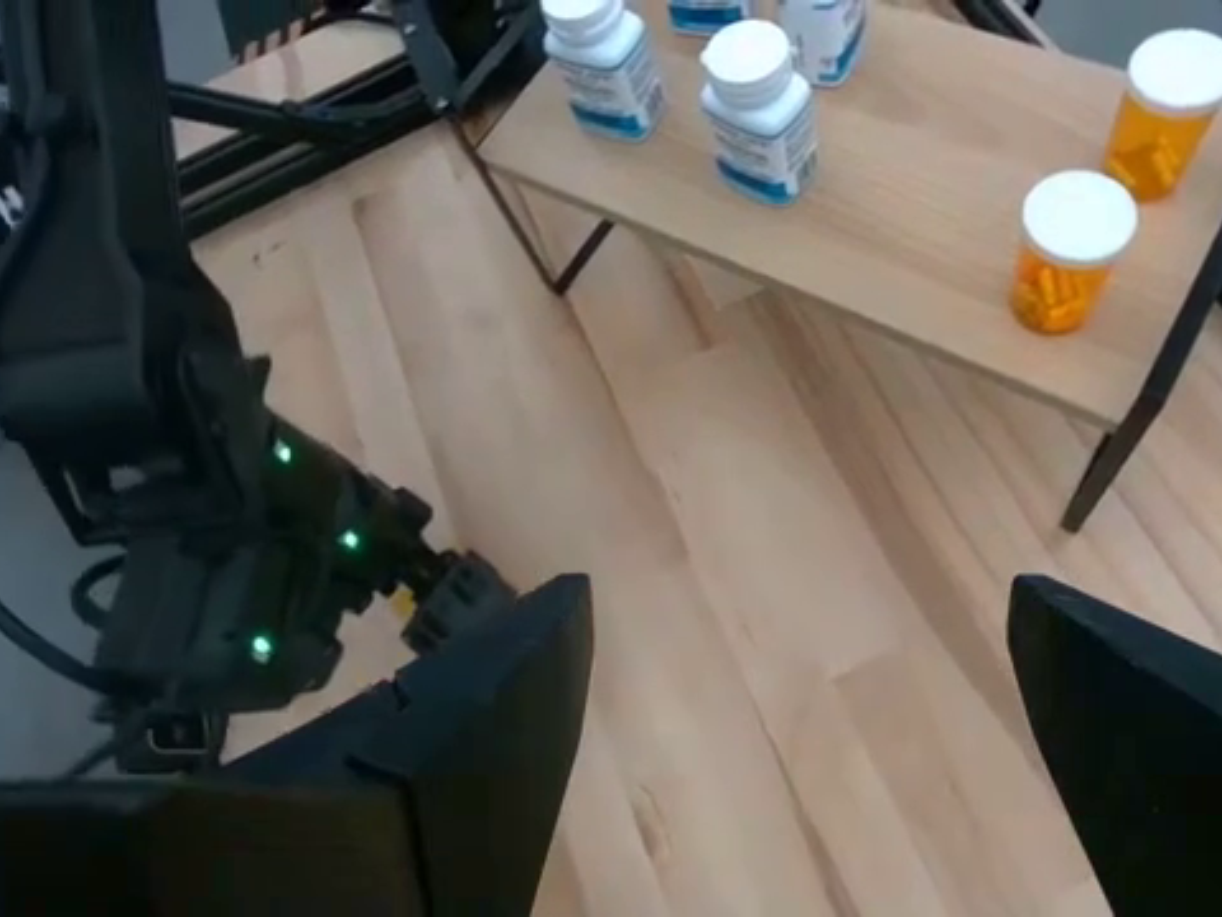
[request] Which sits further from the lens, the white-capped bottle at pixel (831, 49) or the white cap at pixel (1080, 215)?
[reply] the white-capped bottle
